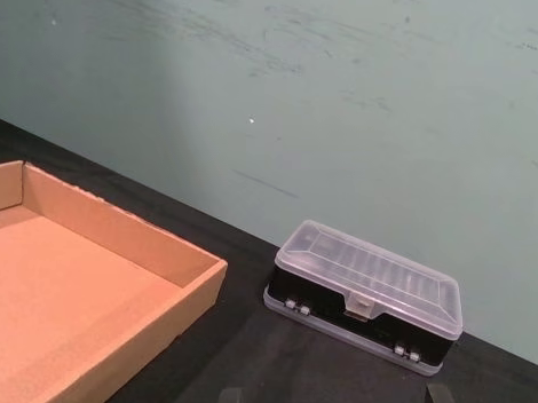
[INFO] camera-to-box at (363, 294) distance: 34.5cm
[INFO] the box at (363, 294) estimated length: 15.1cm
